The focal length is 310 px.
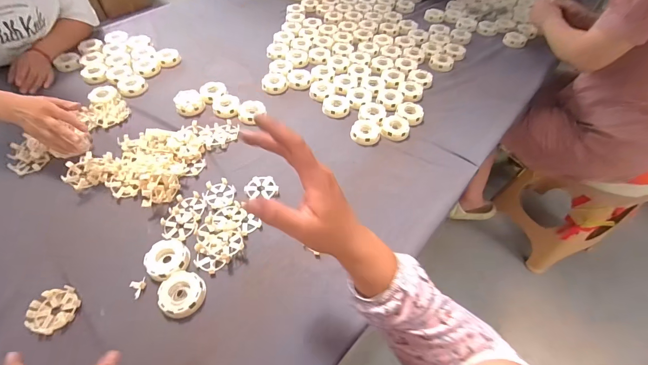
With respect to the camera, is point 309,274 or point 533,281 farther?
point 533,281

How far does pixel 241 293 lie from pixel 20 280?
0.36 m

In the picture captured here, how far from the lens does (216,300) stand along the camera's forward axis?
495 mm

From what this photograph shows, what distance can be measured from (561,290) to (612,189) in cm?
42.3

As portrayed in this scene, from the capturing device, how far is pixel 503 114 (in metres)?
0.76

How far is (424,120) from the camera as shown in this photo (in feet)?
2.56

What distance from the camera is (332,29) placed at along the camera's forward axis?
1.03 metres

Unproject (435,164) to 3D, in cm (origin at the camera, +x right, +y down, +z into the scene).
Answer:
(23.9, -3.8, 67.2)

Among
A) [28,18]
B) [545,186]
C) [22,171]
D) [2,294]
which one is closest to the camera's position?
[2,294]

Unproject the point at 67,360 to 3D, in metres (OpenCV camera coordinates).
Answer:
(-0.367, 0.253, 0.449)

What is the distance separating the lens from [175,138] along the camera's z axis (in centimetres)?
67.6

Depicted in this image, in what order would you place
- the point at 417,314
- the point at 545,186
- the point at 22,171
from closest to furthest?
the point at 417,314 → the point at 22,171 → the point at 545,186

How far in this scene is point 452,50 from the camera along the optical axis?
97.0 centimetres

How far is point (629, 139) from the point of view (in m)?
0.93

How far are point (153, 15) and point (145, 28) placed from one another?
3.66 inches

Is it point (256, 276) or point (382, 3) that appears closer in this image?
point (256, 276)

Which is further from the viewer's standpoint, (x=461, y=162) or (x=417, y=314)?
(x=461, y=162)

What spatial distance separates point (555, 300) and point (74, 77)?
1757mm

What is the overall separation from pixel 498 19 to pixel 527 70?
0.30 metres

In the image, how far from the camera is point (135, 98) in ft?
2.68

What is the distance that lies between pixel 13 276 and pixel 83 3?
825 millimetres

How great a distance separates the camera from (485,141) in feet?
2.37

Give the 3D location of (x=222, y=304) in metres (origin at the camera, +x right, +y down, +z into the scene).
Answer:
(-0.159, 0.191, 0.493)
